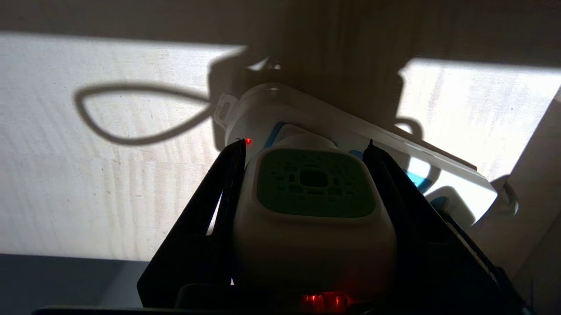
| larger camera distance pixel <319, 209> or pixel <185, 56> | pixel <185, 56> |
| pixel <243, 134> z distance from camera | 164 mm |
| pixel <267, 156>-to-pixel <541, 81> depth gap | 75 mm |
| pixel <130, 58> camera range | 170 mm |
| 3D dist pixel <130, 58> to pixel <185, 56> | 33 mm |
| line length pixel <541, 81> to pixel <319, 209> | 186 mm |
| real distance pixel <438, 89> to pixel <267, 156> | 136 mm |
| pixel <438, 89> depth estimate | 179 mm |
